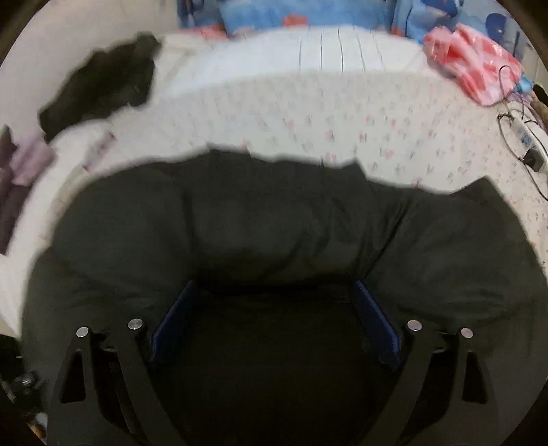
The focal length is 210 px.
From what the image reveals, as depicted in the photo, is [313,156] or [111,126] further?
[111,126]

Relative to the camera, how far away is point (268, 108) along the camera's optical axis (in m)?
0.33

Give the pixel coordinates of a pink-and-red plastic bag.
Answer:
(473,65)

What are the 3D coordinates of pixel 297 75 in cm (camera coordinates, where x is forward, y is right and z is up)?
(38.9, 5.5, 33.2)

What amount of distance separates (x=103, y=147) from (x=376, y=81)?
680 mm

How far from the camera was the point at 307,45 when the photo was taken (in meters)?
0.43

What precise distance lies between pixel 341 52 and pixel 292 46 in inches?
5.61

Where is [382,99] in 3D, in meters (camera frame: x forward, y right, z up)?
(0.279, 0.188, 0.211)

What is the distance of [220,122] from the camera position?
33.3 cm

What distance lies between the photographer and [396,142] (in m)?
0.23

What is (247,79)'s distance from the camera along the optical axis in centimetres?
41.7

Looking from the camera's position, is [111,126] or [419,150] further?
[111,126]

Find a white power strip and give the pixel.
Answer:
(529,141)

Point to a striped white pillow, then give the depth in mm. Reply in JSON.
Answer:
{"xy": [339, 48], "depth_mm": 403}

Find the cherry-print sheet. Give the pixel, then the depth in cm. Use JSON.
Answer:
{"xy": [343, 113], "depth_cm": 27.7}

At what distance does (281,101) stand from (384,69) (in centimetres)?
29.9

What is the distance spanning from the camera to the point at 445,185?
0.19m

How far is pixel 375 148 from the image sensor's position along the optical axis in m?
0.23

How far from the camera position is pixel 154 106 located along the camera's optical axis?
46.6 cm

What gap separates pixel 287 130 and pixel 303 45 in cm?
40.2
